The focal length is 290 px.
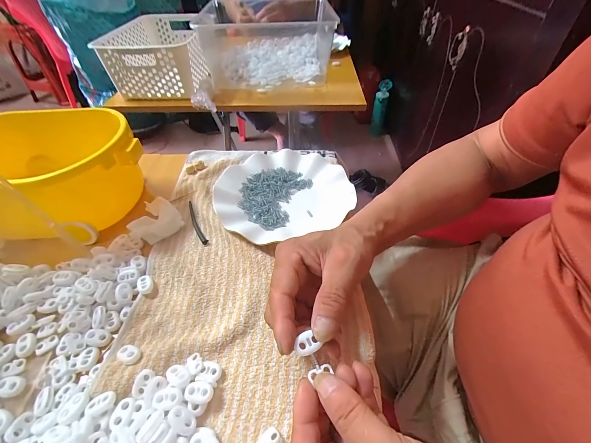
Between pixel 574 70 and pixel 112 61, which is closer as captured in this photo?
pixel 574 70

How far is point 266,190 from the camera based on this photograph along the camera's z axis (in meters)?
0.402

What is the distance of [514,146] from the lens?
0.977 ft

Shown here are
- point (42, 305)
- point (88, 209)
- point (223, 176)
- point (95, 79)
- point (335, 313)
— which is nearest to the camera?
point (335, 313)

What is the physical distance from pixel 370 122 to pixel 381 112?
0.232 feet

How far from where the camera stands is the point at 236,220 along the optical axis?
0.355 m

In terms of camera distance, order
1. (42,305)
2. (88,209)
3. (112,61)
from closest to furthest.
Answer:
(42,305), (88,209), (112,61)

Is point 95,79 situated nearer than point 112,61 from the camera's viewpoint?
No

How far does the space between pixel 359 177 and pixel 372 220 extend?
0.867m

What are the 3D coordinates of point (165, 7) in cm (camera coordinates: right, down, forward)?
(-58.0, -95.5, 127.5)

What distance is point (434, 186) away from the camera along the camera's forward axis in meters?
0.325

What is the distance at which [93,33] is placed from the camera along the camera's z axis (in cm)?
106.1

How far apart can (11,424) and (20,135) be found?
1.187 ft

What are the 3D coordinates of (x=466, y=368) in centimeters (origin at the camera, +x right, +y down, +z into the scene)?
(16.7, 14.4, 28.0)

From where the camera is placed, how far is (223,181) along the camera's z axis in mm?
399

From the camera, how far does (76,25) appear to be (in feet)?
3.380

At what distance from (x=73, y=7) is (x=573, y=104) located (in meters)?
1.400

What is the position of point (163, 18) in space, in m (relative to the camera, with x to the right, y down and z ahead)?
(-0.353, -0.541, 0.762)

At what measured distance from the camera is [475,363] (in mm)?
269

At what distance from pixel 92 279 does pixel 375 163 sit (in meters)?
1.315

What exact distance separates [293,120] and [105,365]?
3.676ft

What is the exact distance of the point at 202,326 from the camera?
278mm

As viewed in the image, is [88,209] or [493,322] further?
[88,209]
